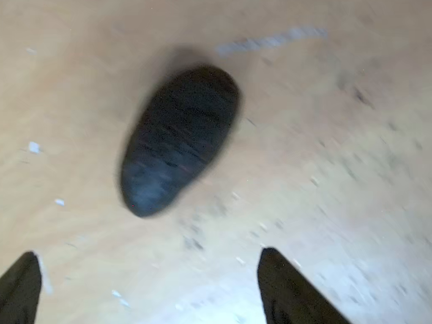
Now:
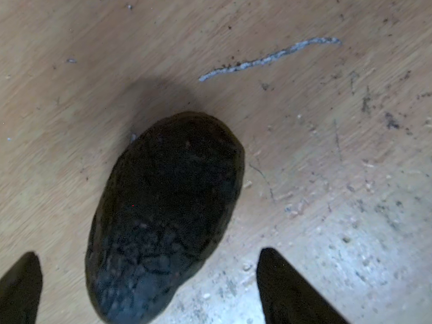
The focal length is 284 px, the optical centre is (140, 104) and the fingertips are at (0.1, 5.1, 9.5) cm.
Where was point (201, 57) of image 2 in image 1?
[220, 35]
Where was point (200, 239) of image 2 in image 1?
[205, 144]
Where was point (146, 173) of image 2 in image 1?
[170, 95]
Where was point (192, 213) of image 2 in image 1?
[200, 122]
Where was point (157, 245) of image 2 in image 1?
[173, 145]
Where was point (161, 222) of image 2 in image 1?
[177, 128]
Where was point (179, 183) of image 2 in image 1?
[193, 102]
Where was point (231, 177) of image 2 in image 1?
[232, 108]
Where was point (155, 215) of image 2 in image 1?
[173, 123]
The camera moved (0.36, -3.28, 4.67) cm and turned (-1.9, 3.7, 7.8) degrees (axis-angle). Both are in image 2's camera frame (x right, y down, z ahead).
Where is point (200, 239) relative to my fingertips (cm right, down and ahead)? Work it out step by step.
Match in image 1: (205, 144)
Lens distortion: small
With the camera's turn undone = (205, 144) rotated by (1.9, -3.7, -7.8) degrees = (190, 126)
Disparity in y = 126 - 239 = -113 px
Pixels from centre = 126 - 104 = 22 px
Depth = (focal length · move down - pixels from centre · move ahead) / disparity = (284 · (-3.28) - 22 · 4.67) / (-113) = (-931.52 - 102.74) / (-113) = -1034.26 / (-113) = 9.2 cm
Right of the camera ≈ 2.0 cm
Down from the camera ≈ 4.1 cm
Offset = (right, down, depth) - fingertips = (2.0, 4.1, 9.2) - (0.1, 5.1, 9.5) = (1.9, -1.0, -0.3) cm
Would closing now pinch that exact spot? maybe
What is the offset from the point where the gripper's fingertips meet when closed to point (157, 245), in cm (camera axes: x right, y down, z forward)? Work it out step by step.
Match in image 1: (173, 145)
Lens distortion: small
With the camera's turn undone = (173, 145) rotated by (1.9, -3.7, -7.8) degrees = (159, 132)
Disparity in y = 132 - 245 = -113 px
Pixels from centre = 132 - 104 = 28 px
Depth = (focal length · move down - pixels from centre · move ahead) / disparity = (284 · (-3.28) - 28 · 4.67) / (-113) = (-931.52 - 130.76) / (-113) = -1062.28 / (-113) = 9.4 cm
Right of the camera ≈ 0.5 cm
Down from the camera ≈ 4.3 cm
Offset = (right, down, depth) - fingertips = (0.5, 4.3, 9.4) - (0.1, 5.1, 9.5) = (0.4, -0.8, -0.1) cm
Would closing now pinch that exact spot? yes
